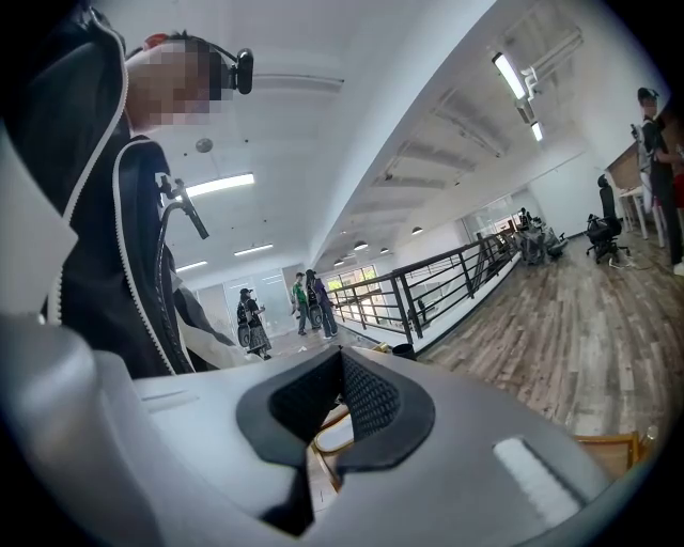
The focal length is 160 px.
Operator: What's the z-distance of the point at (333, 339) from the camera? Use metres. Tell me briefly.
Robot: Estimated at 3.28 meters.
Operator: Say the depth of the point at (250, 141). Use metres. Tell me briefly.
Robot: Roughly 2.01 meters.
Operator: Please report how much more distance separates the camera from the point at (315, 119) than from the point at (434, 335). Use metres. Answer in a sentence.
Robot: That's about 0.26 meters.
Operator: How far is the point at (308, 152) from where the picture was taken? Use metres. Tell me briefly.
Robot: Estimated at 2.66 meters.
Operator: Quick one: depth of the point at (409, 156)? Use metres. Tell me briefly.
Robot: 3.34 meters from the camera.
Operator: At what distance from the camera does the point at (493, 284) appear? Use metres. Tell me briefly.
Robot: 2.50 meters.
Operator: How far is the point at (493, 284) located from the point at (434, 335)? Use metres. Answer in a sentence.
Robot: It comes to 2.05 meters.
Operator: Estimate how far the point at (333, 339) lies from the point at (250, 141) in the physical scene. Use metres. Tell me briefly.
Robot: approx 4.01 meters
